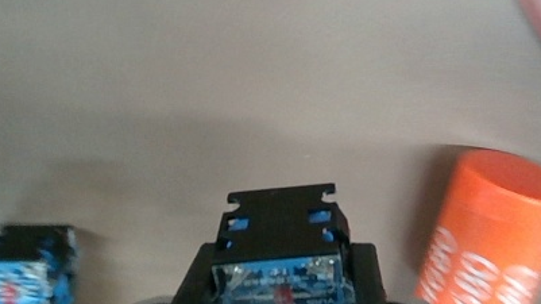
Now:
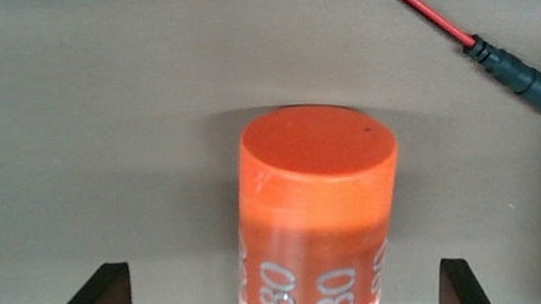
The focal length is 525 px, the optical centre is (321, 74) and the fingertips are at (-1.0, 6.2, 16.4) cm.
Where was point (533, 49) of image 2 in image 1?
out of view
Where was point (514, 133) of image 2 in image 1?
out of view
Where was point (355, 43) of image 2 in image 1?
out of view
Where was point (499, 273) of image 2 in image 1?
out of view
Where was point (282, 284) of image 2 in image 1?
[480, 271]
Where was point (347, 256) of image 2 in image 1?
[532, 260]
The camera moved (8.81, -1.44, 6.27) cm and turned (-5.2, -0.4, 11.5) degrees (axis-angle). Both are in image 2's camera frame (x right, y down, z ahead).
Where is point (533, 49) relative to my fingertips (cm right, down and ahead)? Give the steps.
Same point in image 1: out of view, so can't triangulate
Depth: about 17.3 cm
Right of the camera = (x - centre x) * depth / focal length = (533 - 321) * 17.3 / 525 = 7.0 cm
Down from the camera = (y - centre y) * depth / focal length = (49 - 74) * 17.3 / 525 = -0.8 cm
From the fingertips = (right, down, depth) - fingertips = (7.0, -0.8, 17.3) - (-1.0, 6.2, 16.4) = (8.0, -7.0, 0.9) cm
If I closed now, would that point be between the fingertips? no
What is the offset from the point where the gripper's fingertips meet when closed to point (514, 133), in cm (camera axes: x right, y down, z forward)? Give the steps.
Same point in image 1: out of view, so can't triangulate
Depth: about 18.5 cm
Right of the camera = (x - centre x) * depth / focal length = (514 - 321) * 18.5 / 525 = 6.8 cm
Down from the camera = (y - centre y) * depth / focal length = (133 - 74) * 18.5 / 525 = 2.1 cm
From the fingertips = (right, down, depth) - fingertips = (6.8, 2.1, 18.5) - (-1.0, 6.2, 16.4) = (7.8, -4.1, 2.1) cm
If I closed now, would that point be between the fingertips? no
